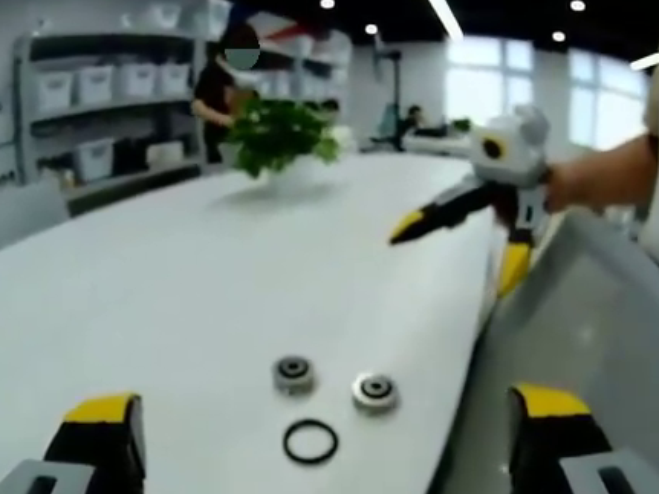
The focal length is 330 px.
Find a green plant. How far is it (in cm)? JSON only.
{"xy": [274, 133], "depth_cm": 86.2}
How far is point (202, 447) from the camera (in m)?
0.23
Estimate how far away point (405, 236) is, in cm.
37.4
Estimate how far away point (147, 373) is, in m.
0.30
